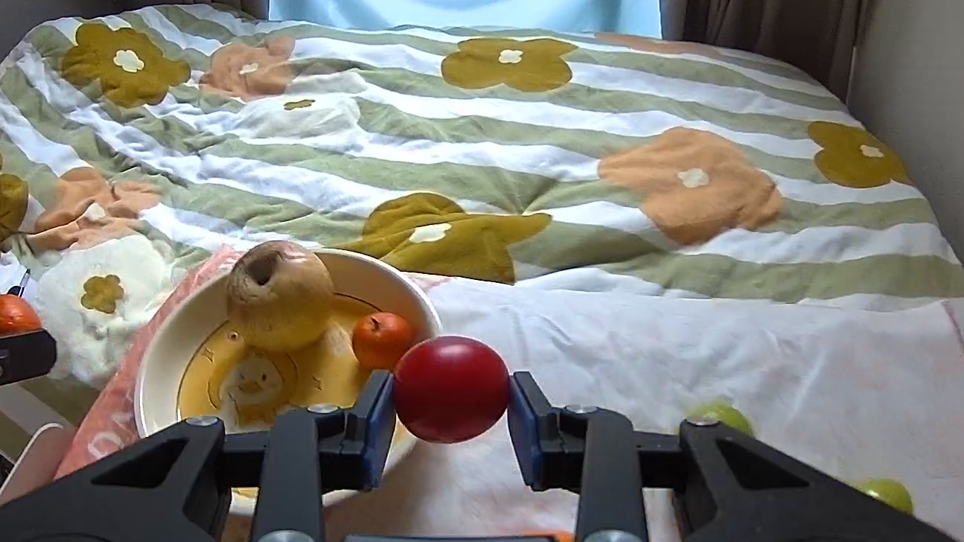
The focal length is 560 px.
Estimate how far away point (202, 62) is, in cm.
119.8
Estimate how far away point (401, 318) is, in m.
0.36
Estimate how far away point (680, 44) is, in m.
1.18
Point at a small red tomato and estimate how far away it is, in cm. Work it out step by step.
Pixel: (449, 381)
Endpoints: (451, 336), (451, 442)
Size in the image = 442 - 336 = 106 px
Actual size ~ 2.7 cm
Depth = focal length * actual size / size in the image = 560 * 2.7 / 106 = 14.3 cm
